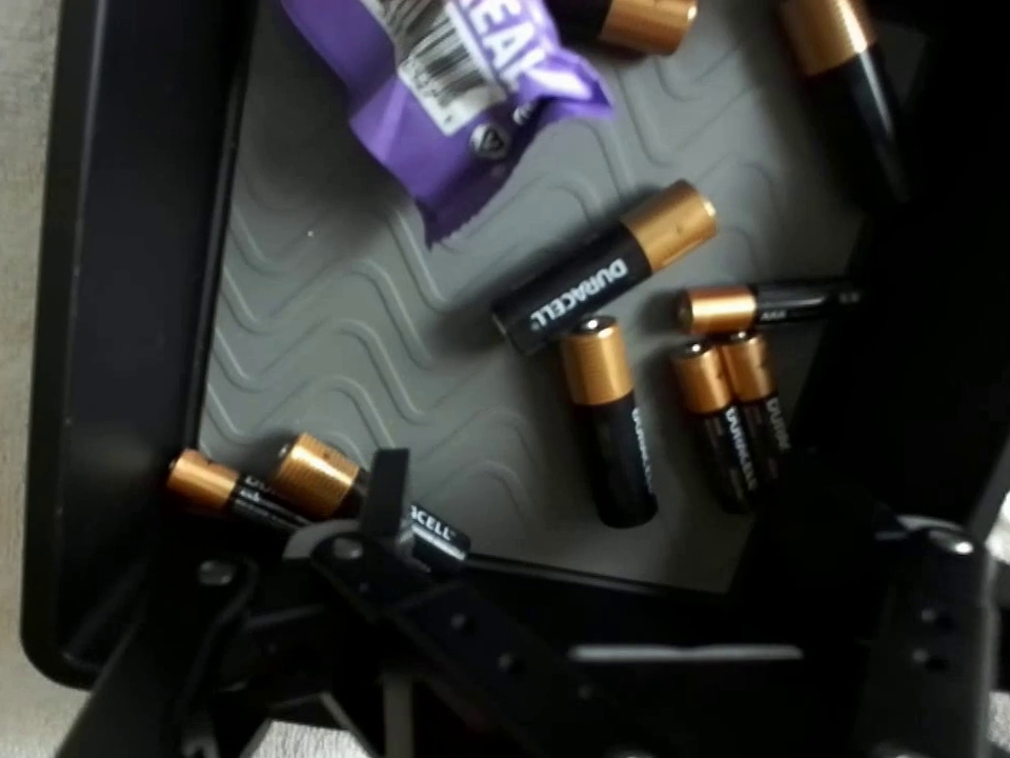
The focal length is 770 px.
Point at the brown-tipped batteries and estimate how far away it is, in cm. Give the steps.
Pixel: (603, 271)
Edges: (501, 331), (707, 198)
Size in the image = sqrt((707 - 501)**2 + (331 - 198)**2) = 245 px
Actual size ~ 4.9 cm
Distance = focal length * actual size / size in the image = 770 * 4.9 / 245 = 15.4 cm
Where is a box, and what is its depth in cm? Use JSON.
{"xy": [120, 316], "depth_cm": 13.6}
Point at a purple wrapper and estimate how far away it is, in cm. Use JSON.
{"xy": [451, 126], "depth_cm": 13.6}
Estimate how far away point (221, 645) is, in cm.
9.6
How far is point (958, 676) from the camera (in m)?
0.08
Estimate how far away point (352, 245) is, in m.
0.17
